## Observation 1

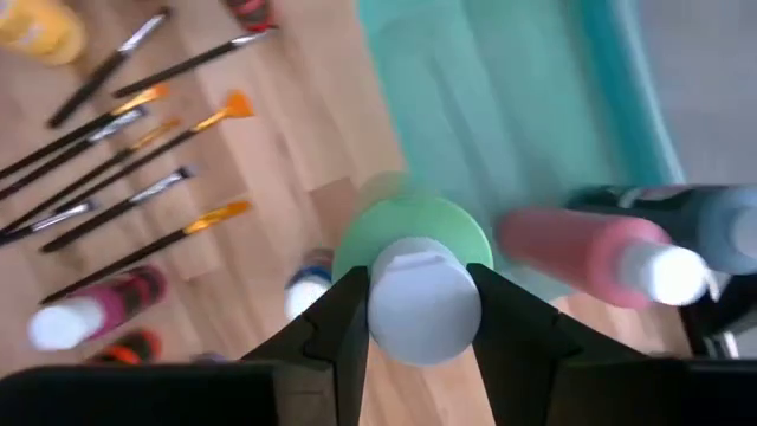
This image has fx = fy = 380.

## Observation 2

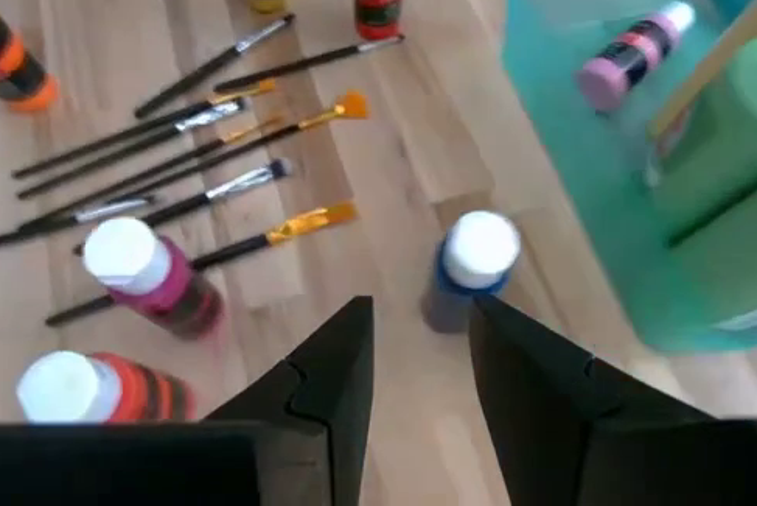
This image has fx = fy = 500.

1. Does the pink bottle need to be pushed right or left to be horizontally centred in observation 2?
Right
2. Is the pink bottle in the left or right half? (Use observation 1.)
Right
